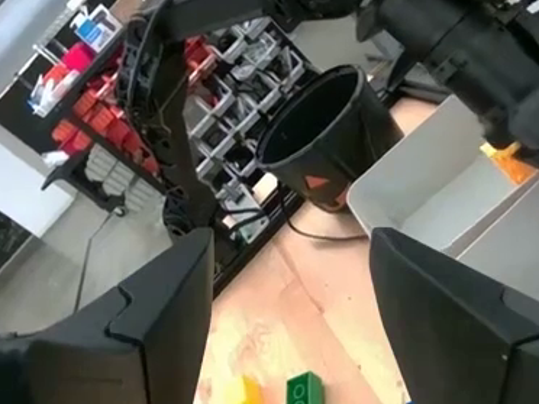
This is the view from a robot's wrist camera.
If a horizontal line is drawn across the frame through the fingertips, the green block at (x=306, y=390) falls below it.
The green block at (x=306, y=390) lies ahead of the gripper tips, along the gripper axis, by 25.4 centimeters.
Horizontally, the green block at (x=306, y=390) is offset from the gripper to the right.
